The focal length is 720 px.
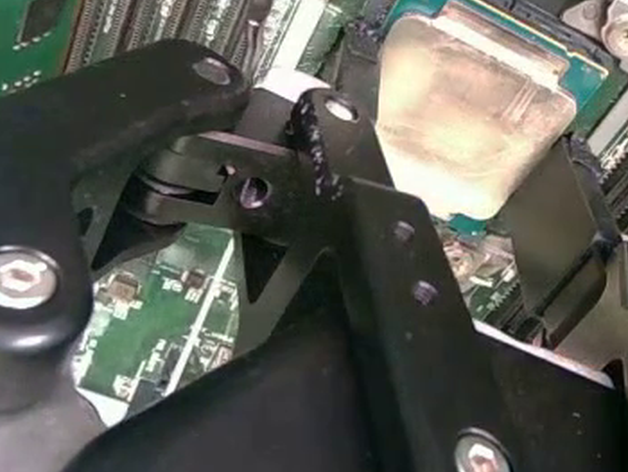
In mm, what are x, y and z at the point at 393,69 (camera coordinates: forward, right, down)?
(138, 16, -33)

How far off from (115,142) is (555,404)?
0.06 metres

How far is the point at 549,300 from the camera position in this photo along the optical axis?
12.6cm

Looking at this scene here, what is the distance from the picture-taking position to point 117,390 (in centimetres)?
23.7

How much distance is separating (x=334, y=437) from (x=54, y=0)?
104 mm

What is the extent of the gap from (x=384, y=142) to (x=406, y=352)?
0.09 meters

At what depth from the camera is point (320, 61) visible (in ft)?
0.50

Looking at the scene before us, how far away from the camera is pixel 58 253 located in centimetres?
6.9

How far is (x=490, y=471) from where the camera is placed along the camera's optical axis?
0.06 meters

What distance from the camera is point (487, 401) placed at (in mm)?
70

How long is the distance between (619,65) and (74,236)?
0.381ft

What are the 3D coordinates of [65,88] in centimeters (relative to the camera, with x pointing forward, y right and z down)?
(8.9, -3.0, -1.8)

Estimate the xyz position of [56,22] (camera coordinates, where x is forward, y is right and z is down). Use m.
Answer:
(0.140, -0.049, -0.041)

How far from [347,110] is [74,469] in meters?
0.07

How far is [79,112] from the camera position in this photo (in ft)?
0.28

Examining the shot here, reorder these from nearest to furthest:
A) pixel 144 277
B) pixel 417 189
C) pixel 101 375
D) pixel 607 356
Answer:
pixel 607 356 < pixel 417 189 < pixel 144 277 < pixel 101 375

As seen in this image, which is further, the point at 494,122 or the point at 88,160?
the point at 494,122

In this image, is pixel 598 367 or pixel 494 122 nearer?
pixel 598 367

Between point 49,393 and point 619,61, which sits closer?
point 49,393

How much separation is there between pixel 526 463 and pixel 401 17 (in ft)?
0.30

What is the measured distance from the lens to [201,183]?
10.3cm

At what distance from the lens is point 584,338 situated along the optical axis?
0.359 feet

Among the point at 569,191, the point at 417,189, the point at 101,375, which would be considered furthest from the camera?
the point at 101,375
